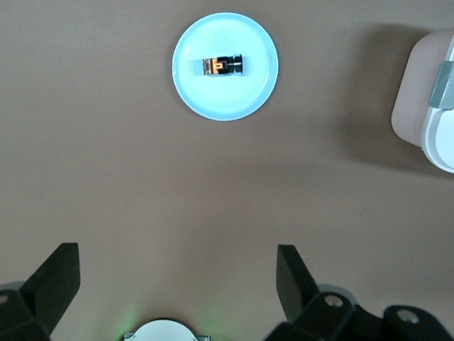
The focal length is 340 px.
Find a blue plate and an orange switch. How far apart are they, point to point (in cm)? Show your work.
Blue plate: at (223, 102), depth ≈ 61.1 cm
Orange switch: at (223, 64), depth ≈ 57.3 cm
Difference across the image ≈ 6.1 cm
Depth difference = 61.1 − 57.3 = 3.8 cm
Straight-line distance = √(difference across the image² + depth difference²) = √(6.1² + 3.8²) = 7.2 cm
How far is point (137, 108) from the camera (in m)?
0.62
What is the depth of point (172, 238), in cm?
67.2
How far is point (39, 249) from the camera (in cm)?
67.7
